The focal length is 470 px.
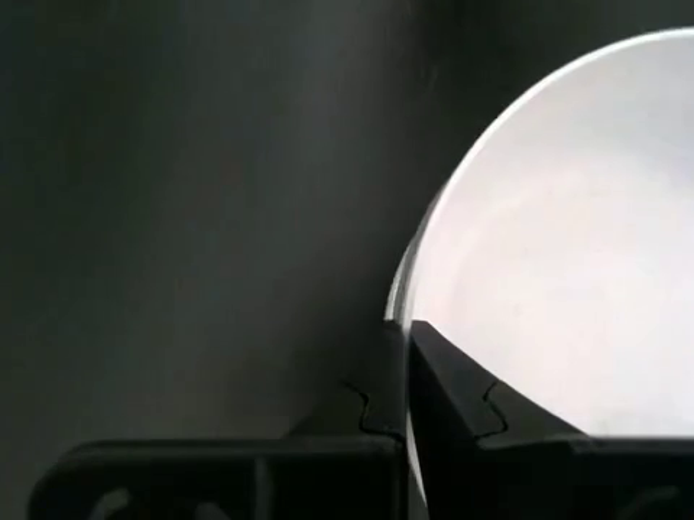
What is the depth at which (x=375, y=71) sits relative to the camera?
24.0 cm

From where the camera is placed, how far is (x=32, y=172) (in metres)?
0.226

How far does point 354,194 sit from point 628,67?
0.440 ft

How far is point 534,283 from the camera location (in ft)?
0.447

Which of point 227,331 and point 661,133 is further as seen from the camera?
point 227,331

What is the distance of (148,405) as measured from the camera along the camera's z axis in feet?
0.700

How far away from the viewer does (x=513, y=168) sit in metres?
0.126

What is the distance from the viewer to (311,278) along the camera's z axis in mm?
224

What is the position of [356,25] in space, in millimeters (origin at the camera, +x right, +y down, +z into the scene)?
(5, -122, 243)

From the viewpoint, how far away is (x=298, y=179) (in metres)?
0.230

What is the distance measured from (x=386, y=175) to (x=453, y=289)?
11.5 centimetres

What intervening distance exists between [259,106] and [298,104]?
0.019 m

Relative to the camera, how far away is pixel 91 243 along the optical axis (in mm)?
222

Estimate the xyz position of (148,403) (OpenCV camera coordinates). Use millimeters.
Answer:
(-90, 65, 213)

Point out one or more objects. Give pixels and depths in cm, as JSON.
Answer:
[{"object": "top white bowl", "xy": [590, 247], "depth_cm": 13.9}]

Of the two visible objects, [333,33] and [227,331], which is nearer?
[227,331]

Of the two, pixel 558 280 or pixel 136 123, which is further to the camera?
pixel 136 123

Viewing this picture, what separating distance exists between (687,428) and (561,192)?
0.085 metres
